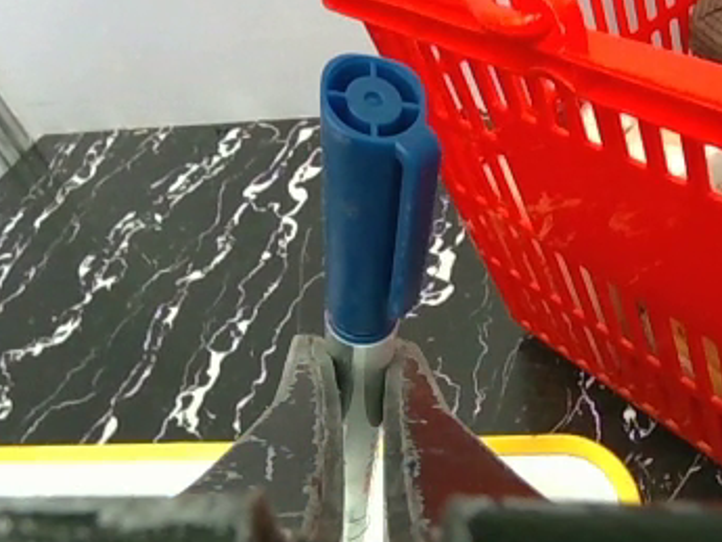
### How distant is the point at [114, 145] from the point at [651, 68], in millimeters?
692 mm

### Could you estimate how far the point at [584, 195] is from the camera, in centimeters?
30 cm

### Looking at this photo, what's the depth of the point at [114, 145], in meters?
0.82 m

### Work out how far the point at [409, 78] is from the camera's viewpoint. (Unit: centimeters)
9 cm

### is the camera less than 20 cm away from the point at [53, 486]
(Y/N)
N

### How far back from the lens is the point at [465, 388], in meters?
0.46 m

